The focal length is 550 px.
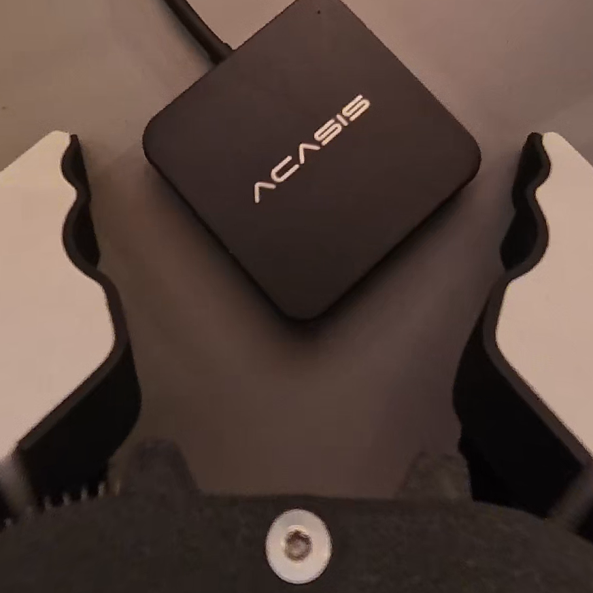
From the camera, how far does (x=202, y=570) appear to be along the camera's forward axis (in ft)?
0.182

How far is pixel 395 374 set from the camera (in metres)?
0.138

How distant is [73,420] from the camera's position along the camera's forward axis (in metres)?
0.071

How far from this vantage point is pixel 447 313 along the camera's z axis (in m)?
0.137

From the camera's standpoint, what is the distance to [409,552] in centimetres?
5.6

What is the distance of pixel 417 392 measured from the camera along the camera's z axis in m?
0.138

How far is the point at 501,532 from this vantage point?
57 mm

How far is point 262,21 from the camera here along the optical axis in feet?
0.433
